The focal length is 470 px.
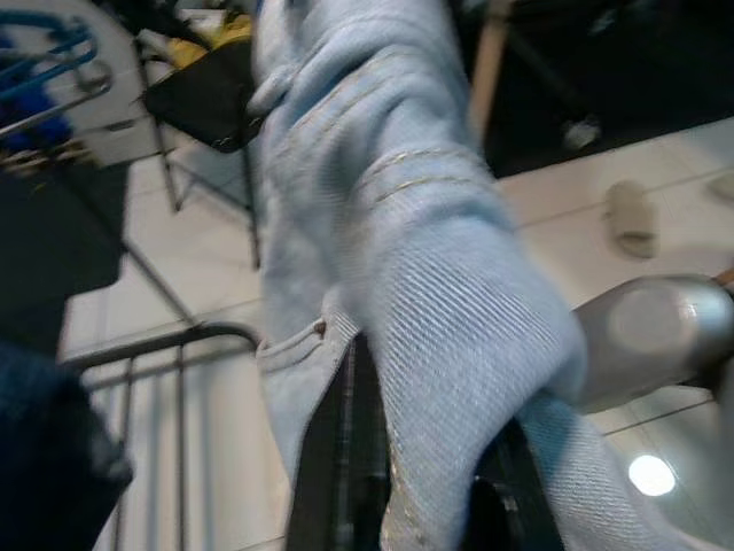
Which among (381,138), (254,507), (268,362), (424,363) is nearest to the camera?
(424,363)

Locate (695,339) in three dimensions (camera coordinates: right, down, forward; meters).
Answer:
(0.228, 0.048, 0.328)

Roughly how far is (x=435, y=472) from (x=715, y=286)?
1.243 feet

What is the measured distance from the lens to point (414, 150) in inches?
3.70

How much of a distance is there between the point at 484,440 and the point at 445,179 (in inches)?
1.77

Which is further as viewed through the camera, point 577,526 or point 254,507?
point 254,507

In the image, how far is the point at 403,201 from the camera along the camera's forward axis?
8.2 centimetres

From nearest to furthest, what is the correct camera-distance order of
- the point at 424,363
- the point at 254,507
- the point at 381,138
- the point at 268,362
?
the point at 424,363
the point at 381,138
the point at 268,362
the point at 254,507

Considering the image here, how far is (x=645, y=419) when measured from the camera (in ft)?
2.957

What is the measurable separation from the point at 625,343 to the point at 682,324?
41 mm

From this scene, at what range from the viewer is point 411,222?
78 millimetres

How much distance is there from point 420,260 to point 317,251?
5.9cm

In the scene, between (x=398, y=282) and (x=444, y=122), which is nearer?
(x=398, y=282)

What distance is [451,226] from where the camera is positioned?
77mm

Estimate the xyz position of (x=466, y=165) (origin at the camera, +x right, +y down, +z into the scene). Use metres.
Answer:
(0.018, -0.020, 0.091)

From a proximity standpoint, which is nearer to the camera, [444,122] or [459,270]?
[459,270]

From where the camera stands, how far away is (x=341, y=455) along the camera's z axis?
0.063 meters

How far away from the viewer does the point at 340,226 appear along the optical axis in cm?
11.1

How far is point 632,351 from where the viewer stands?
0.351 m

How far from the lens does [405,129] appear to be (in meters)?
0.100

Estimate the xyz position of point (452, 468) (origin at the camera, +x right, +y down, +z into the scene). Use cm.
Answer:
(1.1, 2.6, 6.1)
